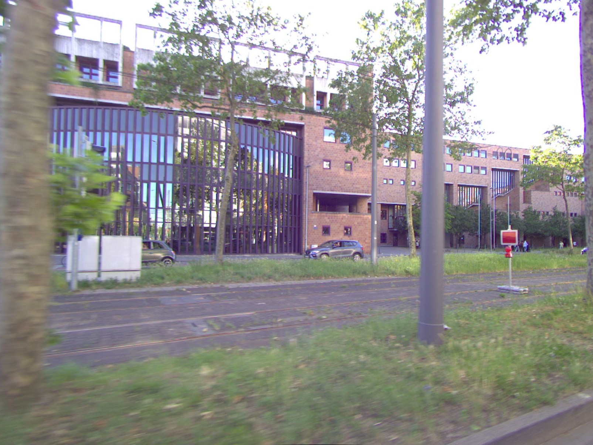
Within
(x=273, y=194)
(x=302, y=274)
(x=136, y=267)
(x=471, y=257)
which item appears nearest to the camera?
(x=136, y=267)

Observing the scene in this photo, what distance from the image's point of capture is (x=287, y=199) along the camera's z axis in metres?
36.4

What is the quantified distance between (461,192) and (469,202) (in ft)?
10.4

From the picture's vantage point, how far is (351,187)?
1516 inches

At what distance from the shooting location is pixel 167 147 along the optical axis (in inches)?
1448

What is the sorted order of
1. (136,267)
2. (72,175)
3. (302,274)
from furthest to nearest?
(302,274), (136,267), (72,175)

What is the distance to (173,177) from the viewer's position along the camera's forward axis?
31.2m

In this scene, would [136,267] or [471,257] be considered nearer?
[136,267]

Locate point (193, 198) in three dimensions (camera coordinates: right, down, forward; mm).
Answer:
(-8649, -1906, 31560)

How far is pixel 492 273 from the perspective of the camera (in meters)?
15.5

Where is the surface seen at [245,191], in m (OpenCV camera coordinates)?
(-4.60, -2.74, 33.60)

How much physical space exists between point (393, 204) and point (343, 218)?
33.5 metres

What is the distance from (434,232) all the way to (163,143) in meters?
30.3

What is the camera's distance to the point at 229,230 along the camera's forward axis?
32786 millimetres

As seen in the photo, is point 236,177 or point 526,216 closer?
point 236,177

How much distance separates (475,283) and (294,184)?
87.7 ft

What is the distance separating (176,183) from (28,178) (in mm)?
34531

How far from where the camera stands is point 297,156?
37538 mm

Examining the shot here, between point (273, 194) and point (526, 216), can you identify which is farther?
point (526, 216)

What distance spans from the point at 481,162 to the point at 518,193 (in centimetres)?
1138

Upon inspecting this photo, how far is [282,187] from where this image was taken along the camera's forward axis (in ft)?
118

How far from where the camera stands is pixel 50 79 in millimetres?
2560

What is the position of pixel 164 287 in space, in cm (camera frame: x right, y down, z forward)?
(-378, 180, 1082)
